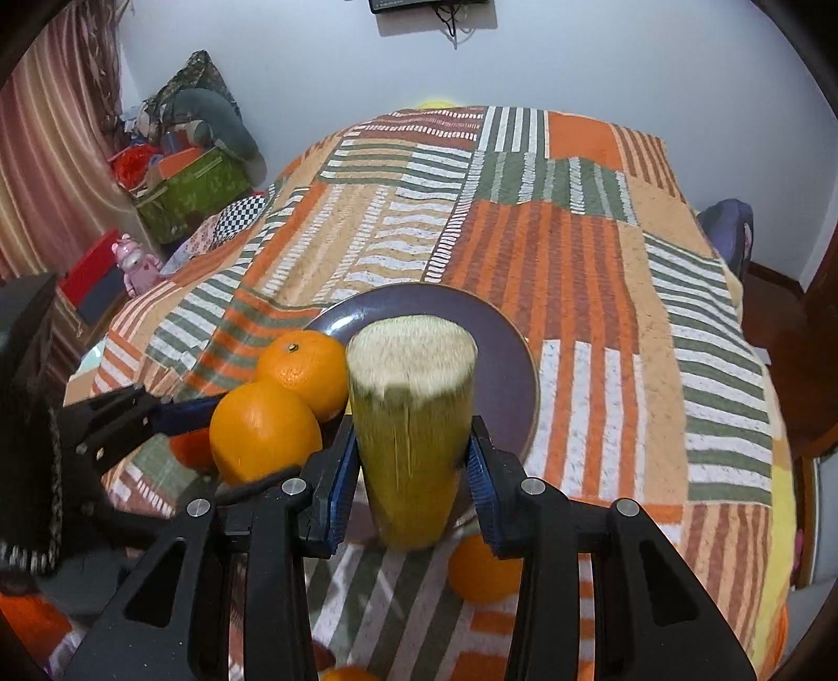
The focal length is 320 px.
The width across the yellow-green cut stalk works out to 3.4 cm.
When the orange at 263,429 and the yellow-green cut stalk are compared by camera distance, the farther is the orange.
